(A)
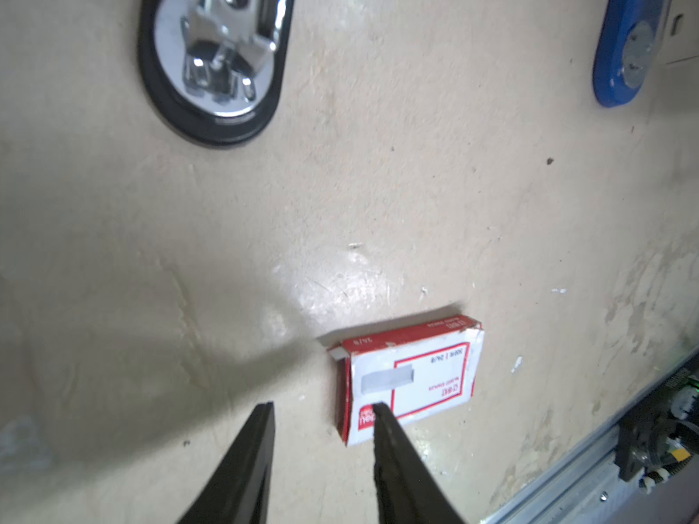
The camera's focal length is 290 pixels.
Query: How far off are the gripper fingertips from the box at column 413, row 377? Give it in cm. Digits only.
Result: 5.3
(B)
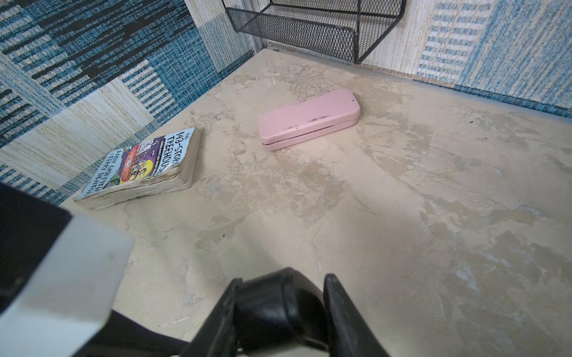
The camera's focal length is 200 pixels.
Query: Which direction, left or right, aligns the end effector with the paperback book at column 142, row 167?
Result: left
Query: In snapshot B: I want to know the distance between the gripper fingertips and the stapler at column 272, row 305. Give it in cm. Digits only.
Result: 2.1
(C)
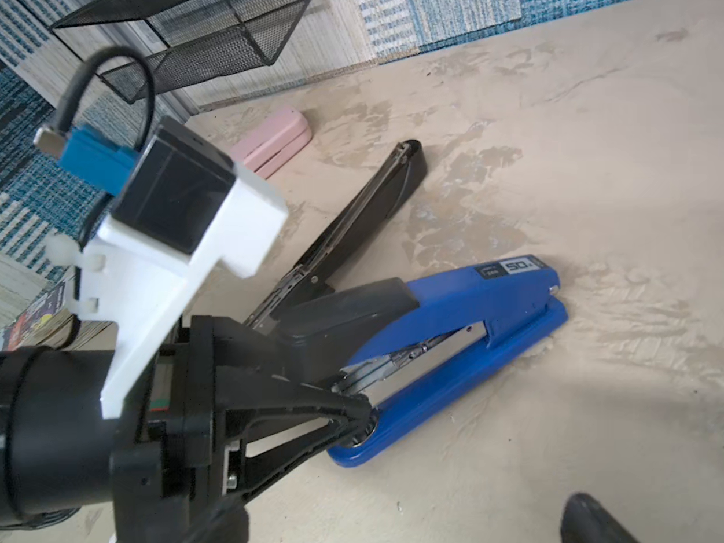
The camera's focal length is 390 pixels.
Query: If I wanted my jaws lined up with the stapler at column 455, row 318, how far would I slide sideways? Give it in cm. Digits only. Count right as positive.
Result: 2.7
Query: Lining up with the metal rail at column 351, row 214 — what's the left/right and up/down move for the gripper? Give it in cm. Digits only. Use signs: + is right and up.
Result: -4.0, 0.1
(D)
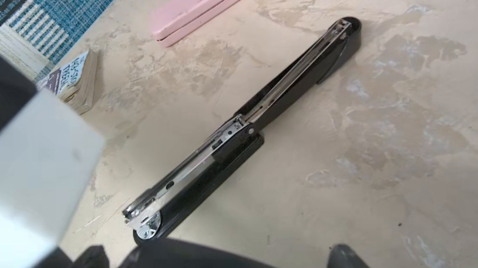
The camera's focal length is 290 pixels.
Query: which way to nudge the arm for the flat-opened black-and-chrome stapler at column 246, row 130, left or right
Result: right
